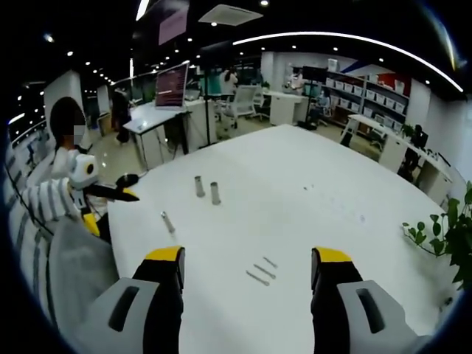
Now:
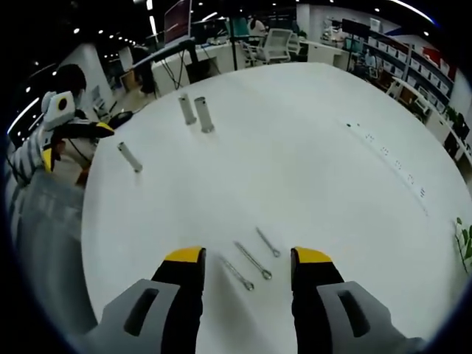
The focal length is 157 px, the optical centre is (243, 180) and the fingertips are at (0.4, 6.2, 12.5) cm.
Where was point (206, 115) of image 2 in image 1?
[216, 193]
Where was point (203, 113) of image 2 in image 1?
[214, 192]
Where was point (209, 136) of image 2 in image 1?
[218, 207]
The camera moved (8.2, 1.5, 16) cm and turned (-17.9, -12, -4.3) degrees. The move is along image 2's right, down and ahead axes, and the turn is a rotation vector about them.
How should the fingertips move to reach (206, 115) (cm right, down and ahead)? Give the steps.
In image 1: (216, 193)
Lens distortion: too large to triangulate
Depth by eye ~ 24.7 cm
Right of the camera ~ -6.4 cm
Down from the camera ~ -11.2 cm
From the fingertips = (right, down, depth) - fingertips = (-6.4, -11.2, 24.7) - (0.4, 6.2, 12.5) = (-6.8, -17.4, 12.2) cm
Between the fingers? no
